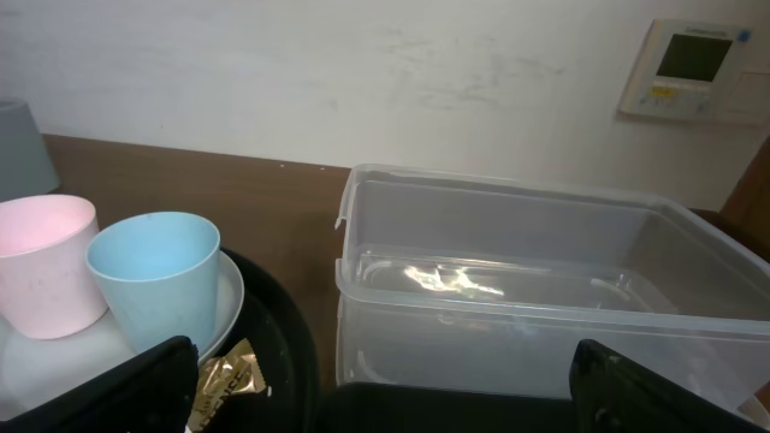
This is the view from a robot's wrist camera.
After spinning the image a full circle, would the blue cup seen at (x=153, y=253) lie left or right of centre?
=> left
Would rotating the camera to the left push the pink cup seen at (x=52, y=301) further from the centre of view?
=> no
